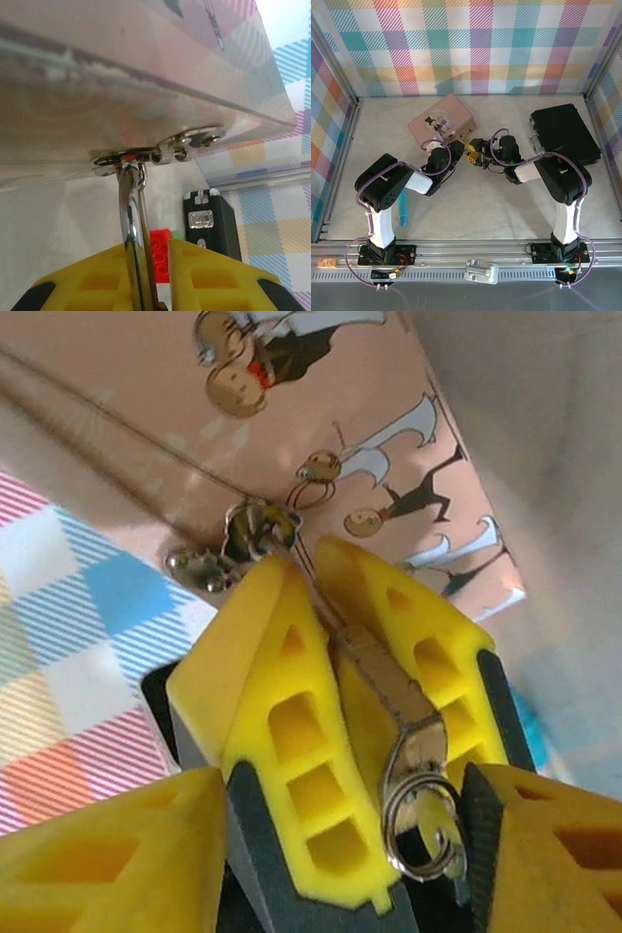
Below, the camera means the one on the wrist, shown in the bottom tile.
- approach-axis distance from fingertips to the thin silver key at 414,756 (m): 0.005
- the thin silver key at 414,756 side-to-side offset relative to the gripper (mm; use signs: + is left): -12
